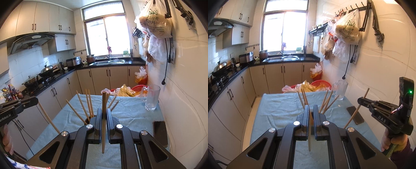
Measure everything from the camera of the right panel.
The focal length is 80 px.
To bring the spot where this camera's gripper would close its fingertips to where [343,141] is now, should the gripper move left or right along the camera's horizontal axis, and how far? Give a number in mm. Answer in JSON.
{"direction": "right", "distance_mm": 33}

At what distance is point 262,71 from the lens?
1314mm

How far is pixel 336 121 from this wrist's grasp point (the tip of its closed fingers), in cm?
38.3

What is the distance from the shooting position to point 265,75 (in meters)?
1.377

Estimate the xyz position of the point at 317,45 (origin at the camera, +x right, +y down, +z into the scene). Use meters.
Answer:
(0.126, -0.835, 1.476)

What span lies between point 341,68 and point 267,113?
850mm

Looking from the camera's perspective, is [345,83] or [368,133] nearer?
[368,133]

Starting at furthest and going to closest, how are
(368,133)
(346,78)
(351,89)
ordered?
(346,78) > (351,89) > (368,133)

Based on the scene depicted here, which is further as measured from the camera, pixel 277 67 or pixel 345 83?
pixel 277 67

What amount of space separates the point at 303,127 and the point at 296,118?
397 mm

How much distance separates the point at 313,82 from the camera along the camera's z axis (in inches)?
43.75

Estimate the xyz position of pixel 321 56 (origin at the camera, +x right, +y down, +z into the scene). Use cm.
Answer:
(18.8, -55.1, 140.6)

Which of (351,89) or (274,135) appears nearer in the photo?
(274,135)

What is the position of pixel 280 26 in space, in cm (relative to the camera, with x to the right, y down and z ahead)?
(-75.4, -147.8, 146.2)

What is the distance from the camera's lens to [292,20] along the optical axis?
144.1 cm

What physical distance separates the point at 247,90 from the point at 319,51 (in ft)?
5.200

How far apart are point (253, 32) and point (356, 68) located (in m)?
2.228

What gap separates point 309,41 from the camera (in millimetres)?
1689

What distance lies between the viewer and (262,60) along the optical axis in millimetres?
1381

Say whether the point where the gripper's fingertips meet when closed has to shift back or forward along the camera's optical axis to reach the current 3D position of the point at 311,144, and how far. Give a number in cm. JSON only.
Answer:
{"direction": "forward", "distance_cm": 17.4}

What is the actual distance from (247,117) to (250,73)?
84.4 cm

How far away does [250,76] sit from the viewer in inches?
49.88

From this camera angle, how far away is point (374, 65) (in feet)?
1.438

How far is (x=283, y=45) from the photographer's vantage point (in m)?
1.486

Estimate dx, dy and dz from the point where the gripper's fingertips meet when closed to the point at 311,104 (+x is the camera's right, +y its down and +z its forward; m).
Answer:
(-0.002, 0.094, 0.420)

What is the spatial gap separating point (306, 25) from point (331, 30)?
56.32 inches

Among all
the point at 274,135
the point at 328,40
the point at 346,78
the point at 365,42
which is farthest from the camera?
the point at 328,40
